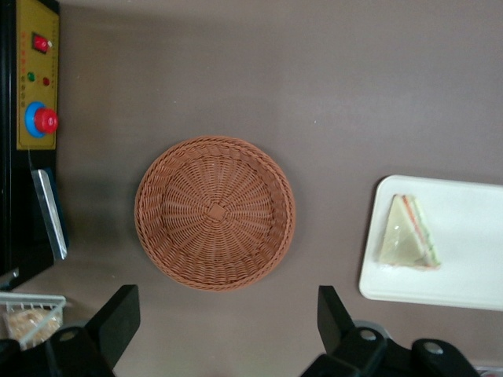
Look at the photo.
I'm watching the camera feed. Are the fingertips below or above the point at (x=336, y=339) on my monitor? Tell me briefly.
In the photo, the fingertips are above the point at (x=336, y=339).

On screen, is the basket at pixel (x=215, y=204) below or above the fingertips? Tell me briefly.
In the picture, the basket at pixel (x=215, y=204) is above the fingertips.

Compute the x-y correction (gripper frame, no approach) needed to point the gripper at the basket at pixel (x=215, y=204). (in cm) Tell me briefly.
Shift 5.9 centimetres left and 4.3 centimetres down.

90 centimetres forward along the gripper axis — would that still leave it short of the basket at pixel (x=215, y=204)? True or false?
false

